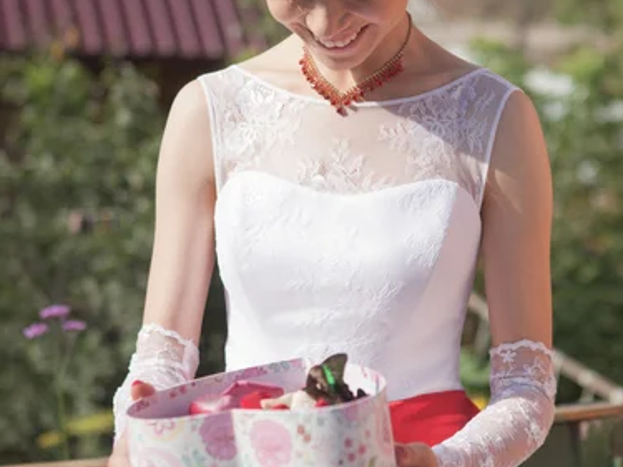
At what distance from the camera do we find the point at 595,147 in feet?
23.9

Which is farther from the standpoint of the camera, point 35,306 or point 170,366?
point 35,306

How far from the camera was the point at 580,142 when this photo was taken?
285 inches

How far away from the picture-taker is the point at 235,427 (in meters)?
1.62

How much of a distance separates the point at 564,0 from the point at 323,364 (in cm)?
750

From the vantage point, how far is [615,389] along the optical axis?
4.64 meters

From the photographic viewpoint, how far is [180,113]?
224cm

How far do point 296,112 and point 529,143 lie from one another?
0.39m

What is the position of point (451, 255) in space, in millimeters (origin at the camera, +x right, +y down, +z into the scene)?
(224, 35, 2112)

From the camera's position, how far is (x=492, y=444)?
1911 millimetres

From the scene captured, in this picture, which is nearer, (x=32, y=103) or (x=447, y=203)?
(x=447, y=203)

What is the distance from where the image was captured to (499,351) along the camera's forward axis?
2090mm

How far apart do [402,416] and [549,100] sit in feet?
16.9

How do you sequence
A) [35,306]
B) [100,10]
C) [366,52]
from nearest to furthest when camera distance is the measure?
[366,52]
[35,306]
[100,10]

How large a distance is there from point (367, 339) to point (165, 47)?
199 inches

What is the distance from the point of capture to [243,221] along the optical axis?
212 cm

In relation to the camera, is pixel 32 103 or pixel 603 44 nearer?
pixel 32 103

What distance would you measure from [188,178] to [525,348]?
0.62 m

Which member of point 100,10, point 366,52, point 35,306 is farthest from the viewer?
point 100,10

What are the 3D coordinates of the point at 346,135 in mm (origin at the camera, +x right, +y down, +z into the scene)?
(58, -163, 2191)

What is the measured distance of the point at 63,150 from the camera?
4.81m

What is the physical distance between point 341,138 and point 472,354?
3.57m

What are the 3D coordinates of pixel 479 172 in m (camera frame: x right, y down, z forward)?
(0.27, -0.10, 2.15)
